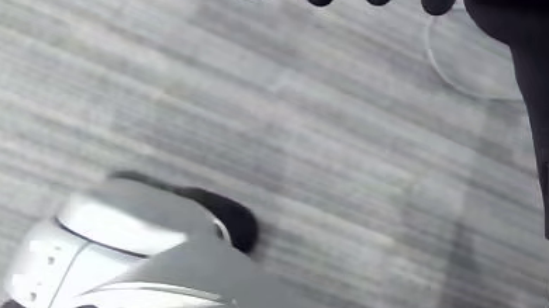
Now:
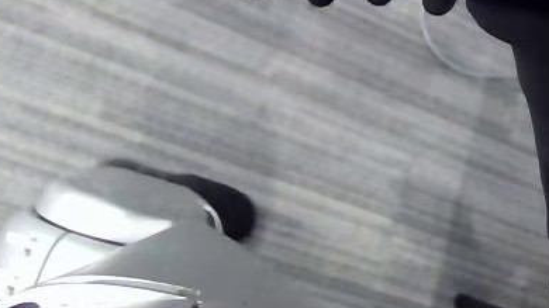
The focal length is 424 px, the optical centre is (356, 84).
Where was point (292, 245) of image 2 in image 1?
[293, 261]
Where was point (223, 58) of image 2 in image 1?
[232, 74]
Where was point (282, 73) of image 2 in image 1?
[289, 90]
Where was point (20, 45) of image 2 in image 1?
[37, 57]
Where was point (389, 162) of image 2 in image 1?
[391, 181]
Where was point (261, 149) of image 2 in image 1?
[266, 165]
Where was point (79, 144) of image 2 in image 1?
[89, 155]
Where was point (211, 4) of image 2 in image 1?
[223, 22]
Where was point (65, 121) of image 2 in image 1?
[76, 132]
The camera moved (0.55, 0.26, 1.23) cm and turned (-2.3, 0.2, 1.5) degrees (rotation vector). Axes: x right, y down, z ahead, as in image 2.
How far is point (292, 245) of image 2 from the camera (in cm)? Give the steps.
Same point in image 1: (293, 261)
Lens distortion: small
Corrected for the turn = (293, 261) rotated by (2.3, -0.2, -1.5) degrees = (297, 243)
Parallax in x = 297 - 292 = 5 px, too small to triangulate
Estimated depth ≈ 56.9 cm
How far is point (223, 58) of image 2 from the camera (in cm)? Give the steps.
Same point in image 1: (232, 74)
Lens distortion: small
Corrected for the turn = (232, 74) rotated by (2.3, -0.2, -1.5) degrees = (230, 60)
Parallax in x = 230 - 223 = 7 px, too small to triangulate
Estimated depth ≈ 58.3 cm
